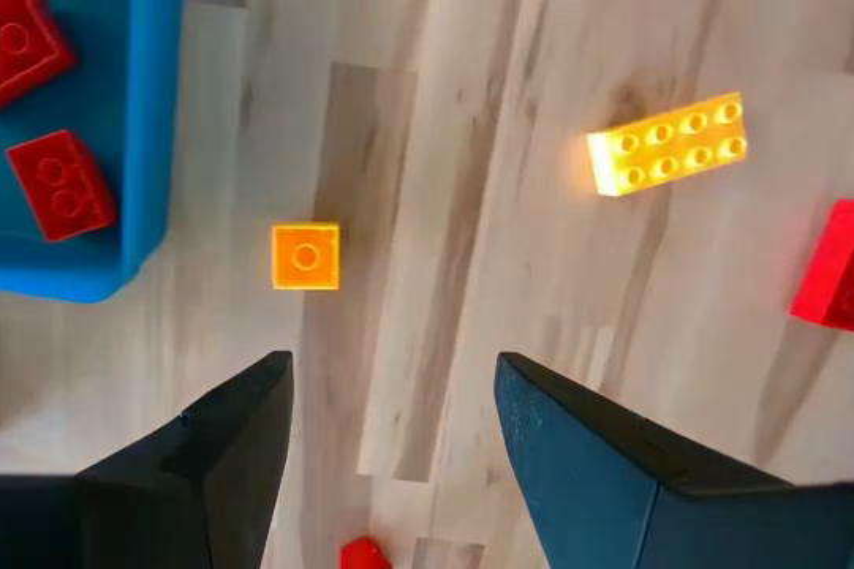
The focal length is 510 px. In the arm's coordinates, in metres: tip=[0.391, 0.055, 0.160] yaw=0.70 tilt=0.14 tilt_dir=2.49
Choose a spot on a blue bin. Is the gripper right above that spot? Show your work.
Blue bin: pixel (5, 237)
Spot straight below the gripper: (385, 257)
Error right in the image ≈ -0.209 m
Error up in the image ≈ 0.011 m
Image right, in the arm's axes = (cos(yaw), sin(yaw)) = (cos(0.70), sin(0.70)) = (0.765, 0.644)
Image up, in the arm's axes = (-sin(yaw), cos(yaw)) = (-0.644, 0.765)
Move = error right · image right + error up · image up = -0.209 · (0.765, 0.644) + 0.011 · (-0.644, 0.765) = (-0.167, -0.126) m
Target = tip + move = (0.391, 0.055) + (-0.167, -0.126) = (0.224, -0.071) m
Length of the move = √((-0.167)² + (-0.126)²) = 0.209 m
Lined up (within 0.02 m)? 0.209 ≥ 0.02, so no
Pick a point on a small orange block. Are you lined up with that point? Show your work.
Small orange block: pixel (306, 258)
Spot straight below the gripper: (385, 257)
Error right in the image ≈ -0.041 m
Error up in the image ≈ 0.002 m
Image right, in the arm's axes = (cos(yaw), sin(yaw)) = (cos(0.70), sin(0.70)) = (0.765, 0.644)
Image up, in the arm's axes = (-sin(yaw), cos(yaw)) = (-0.644, 0.765)
Move = error right · image right + error up · image up = -0.041 · (0.765, 0.644) + 0.002 · (-0.644, 0.765) = (-0.033, -0.025) m
Target = tip + move = (0.391, 0.055) + (-0.033, -0.025) = (0.358, 0.030) m
Length of the move = √((-0.033)² + (-0.025)²) = 0.041 m
Lined up (within 0.02 m)? 0.041 ≥ 0.02, so no
